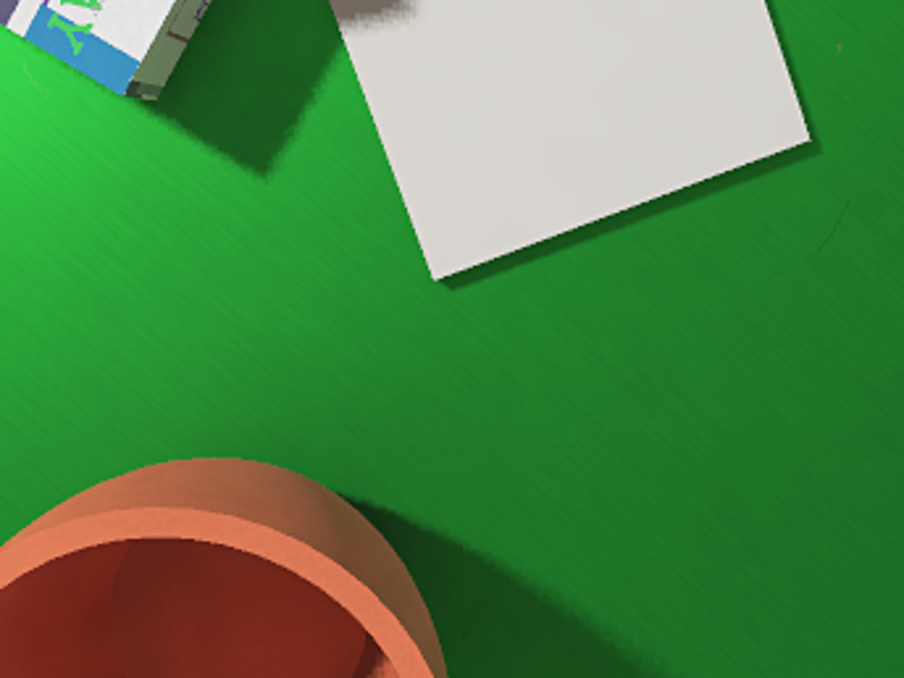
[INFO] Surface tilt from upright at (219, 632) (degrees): 90 degrees
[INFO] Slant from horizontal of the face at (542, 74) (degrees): 0 degrees
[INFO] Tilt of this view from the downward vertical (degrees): 7 degrees
